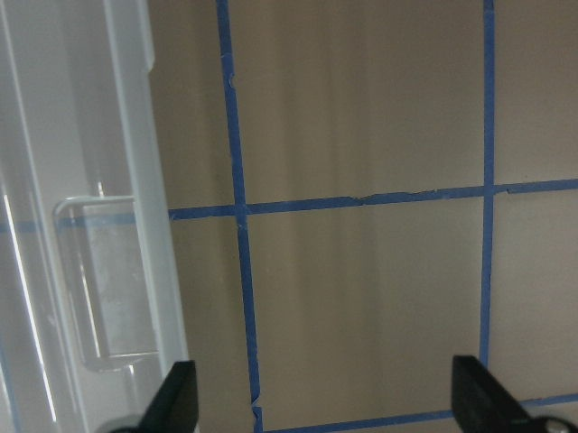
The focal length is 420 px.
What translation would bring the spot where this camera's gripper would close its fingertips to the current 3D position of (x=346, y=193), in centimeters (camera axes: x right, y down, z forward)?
(4.0, -7.9, 23.4)

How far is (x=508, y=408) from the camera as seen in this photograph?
111 mm

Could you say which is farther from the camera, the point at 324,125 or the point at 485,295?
the point at 485,295

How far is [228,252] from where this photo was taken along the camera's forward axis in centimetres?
39.6

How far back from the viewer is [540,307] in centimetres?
43.7

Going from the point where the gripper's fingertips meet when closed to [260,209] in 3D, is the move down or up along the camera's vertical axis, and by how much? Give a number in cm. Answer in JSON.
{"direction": "up", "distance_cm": 6.4}

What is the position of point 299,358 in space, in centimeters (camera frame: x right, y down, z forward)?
(0.9, 14.4, 42.5)

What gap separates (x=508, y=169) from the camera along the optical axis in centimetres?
40.3

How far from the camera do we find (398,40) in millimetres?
370

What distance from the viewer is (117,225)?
0.38 metres

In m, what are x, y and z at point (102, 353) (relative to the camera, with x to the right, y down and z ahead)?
(-0.182, 0.132, 0.405)

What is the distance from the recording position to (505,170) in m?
0.40

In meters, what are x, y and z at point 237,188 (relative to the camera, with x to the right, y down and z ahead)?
(-0.048, -0.025, 0.385)

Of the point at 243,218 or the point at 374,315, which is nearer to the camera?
the point at 243,218

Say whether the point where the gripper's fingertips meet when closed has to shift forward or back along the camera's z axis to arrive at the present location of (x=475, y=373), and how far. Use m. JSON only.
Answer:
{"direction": "back", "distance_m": 0.031}

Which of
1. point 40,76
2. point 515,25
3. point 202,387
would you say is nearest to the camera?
point 40,76

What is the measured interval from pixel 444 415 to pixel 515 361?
0.10 meters

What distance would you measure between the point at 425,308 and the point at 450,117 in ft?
0.62

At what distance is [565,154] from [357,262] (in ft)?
0.75

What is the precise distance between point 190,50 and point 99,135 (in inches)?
4.23

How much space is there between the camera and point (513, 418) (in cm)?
10.9

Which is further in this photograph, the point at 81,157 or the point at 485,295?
the point at 485,295

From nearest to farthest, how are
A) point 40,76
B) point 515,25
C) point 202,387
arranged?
point 40,76 < point 515,25 < point 202,387

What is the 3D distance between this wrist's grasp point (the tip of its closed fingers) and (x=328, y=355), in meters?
0.28

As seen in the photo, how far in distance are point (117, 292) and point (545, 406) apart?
47.2 cm

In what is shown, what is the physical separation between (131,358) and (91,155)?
0.20 metres

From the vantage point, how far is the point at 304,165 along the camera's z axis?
0.39 meters
